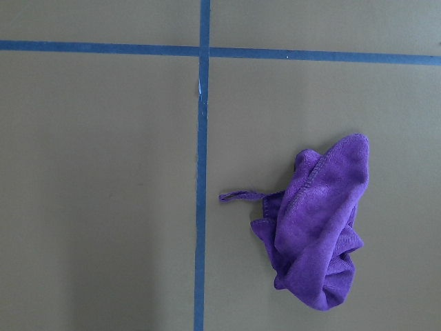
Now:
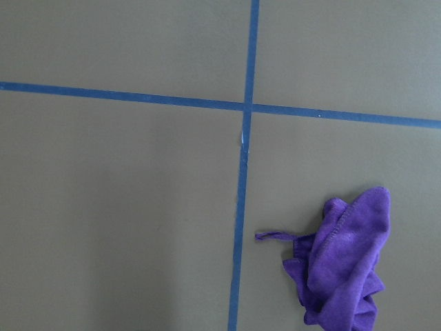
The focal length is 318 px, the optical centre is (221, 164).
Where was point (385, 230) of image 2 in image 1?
[363, 181]
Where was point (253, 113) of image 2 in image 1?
[210, 58]
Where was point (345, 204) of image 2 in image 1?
[318, 155]
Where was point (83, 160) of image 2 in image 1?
[19, 123]
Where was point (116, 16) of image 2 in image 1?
out of view
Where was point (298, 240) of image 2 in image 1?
[267, 198]
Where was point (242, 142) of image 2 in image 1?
[200, 92]
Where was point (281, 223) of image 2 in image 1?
[248, 181]
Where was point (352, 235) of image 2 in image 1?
[326, 189]
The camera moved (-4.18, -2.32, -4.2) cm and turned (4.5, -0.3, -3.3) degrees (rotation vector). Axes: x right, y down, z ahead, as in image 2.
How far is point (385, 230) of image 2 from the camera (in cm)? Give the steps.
Match in image 1: (363, 181)
Lens distortion: small
Corrected for the turn = (363, 181) rotated by (-4.5, 0.3, 3.3) degrees = (364, 215)
Parallax in x = 364 − 385 = -21 px
Pixels from centre = 364 − 221 = 143 px
Depth = (focal length × move right − pixels from centre × move ahead) ÷ parallax = (318 × (-4.18) − 143 × (-4.2)) ÷ (-21) = (-1329.24 − (-600.6)) ÷ (-21) = -728.64 ÷ (-21) = 34.7 cm
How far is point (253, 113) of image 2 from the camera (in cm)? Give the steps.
Match in image 1: (210, 58)
Lens distortion: small
Corrected for the turn = (210, 58) rotated by (-4.5, 0.3, 3.3) degrees = (217, 85)
Parallax in x = 217 − 253 = -36 px
Pixels from centre = 217 − 221 = -4 px
Depth = (focal length × move right − pixels from centre × move ahead) ÷ parallax = (318 × (-4.18) − (-4) × (-4.2)) ÷ (-36) = (-1329.24 − 16.8) ÷ (-36) = -1346.04 ÷ (-36) = 37.4 cm
